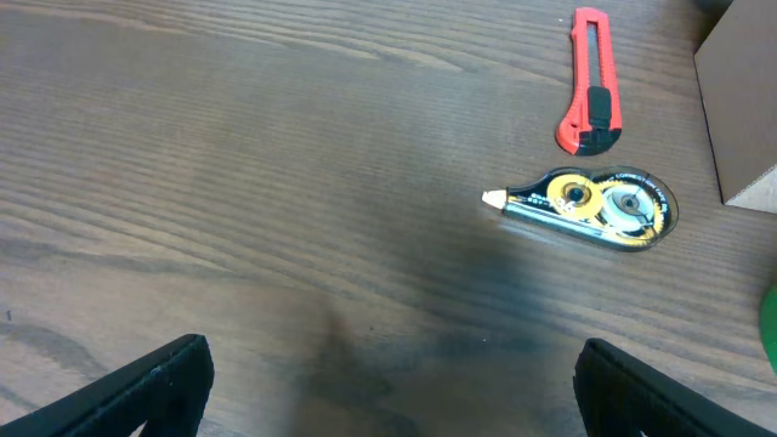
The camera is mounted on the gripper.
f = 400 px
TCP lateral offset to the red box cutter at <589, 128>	12.4 cm right
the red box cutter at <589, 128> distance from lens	24.8 cm
